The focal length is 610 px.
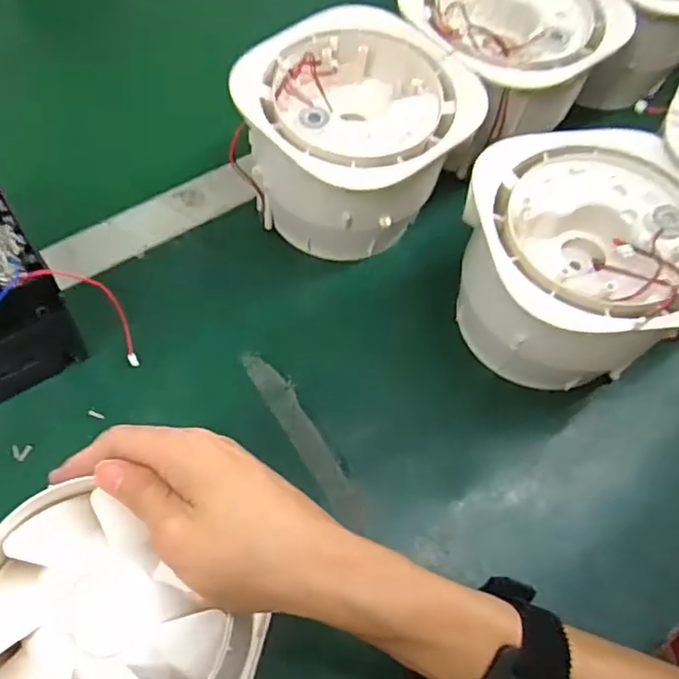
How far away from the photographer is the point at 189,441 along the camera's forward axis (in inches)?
9.49

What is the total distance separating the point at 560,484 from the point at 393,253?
0.196 m

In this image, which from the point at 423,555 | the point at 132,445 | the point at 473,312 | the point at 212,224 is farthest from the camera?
the point at 212,224

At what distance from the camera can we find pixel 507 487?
383 millimetres

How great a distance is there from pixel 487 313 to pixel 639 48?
11.03 inches

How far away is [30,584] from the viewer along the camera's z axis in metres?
0.252

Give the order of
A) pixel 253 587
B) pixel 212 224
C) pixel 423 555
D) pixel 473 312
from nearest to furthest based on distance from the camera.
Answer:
pixel 253 587, pixel 423 555, pixel 473 312, pixel 212 224

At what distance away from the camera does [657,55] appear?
53.2 cm

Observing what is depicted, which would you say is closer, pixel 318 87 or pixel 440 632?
pixel 440 632

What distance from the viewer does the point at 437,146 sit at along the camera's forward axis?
39.0cm

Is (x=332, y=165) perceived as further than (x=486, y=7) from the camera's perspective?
No

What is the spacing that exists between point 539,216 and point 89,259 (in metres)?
0.296

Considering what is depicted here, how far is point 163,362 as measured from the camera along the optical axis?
39.4 centimetres

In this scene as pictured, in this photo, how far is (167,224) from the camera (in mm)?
458

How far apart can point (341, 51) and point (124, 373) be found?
26.3cm

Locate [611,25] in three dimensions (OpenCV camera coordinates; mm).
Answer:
(182, -213, 472)

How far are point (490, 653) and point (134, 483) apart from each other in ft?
0.516

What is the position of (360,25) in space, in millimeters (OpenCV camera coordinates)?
(10, -211, 445)

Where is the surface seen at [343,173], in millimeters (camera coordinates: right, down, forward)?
(-1, -97, 378)

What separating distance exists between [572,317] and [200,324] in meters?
0.229

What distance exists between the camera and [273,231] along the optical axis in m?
0.462

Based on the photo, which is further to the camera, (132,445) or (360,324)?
(360,324)

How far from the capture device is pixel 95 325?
0.400m
